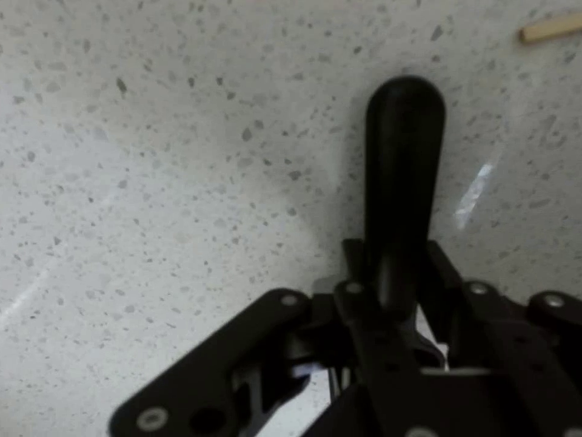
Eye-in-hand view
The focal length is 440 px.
[request] Using depth, how far is pixel (525,278) from the black ladle at (404,158)?
1) 0.164 metres
2) 0.040 metres
3) 0.330 metres
4) 0.081 metres
[reply] 4
[request] Could you estimate how far the black ladle at (404,158) is from the camera?
1) 0.403 metres
2) 0.139 metres
3) 0.237 metres
[reply] 2
[request] Assess if pixel (23,45) is at a larger distance from the camera than pixel (476,314).
1) No
2) Yes
[reply] 2
[request] Distance of pixel (224,71) from the lens?
1) 0.029 metres
2) 0.310 metres
3) 0.141 metres
4) 0.064 metres
[reply] 3
